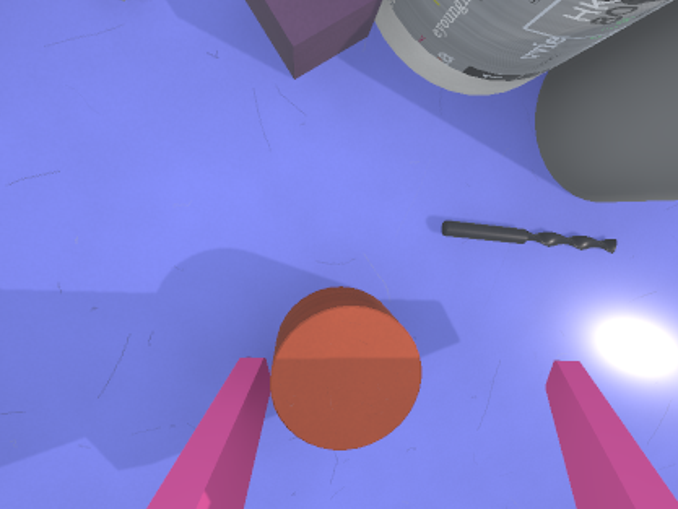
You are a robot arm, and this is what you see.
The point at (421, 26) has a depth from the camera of 0.100 m.
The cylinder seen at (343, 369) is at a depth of 0.102 m.
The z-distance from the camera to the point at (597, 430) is 0.084 m.
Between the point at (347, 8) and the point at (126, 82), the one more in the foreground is the point at (347, 8).
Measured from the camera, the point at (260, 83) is 0.120 m away.
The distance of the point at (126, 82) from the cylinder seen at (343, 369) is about 0.090 m.
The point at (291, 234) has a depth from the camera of 0.125 m.
